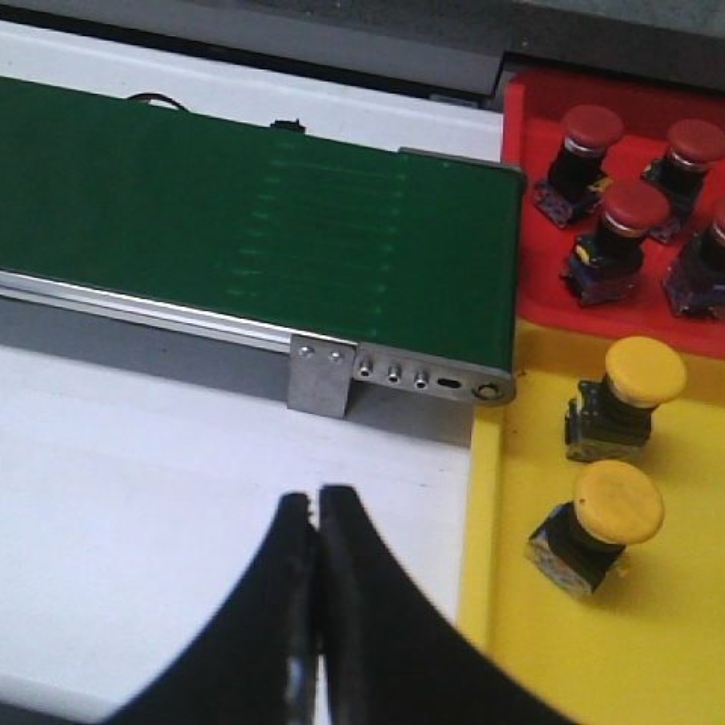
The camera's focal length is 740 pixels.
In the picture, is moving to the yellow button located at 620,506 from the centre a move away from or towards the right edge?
towards
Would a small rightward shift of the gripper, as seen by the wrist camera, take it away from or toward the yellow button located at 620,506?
toward
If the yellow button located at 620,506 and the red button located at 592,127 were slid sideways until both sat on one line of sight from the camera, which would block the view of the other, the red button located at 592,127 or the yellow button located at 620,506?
the yellow button
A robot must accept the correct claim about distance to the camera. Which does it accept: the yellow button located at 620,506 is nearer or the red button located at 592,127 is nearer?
the yellow button is nearer
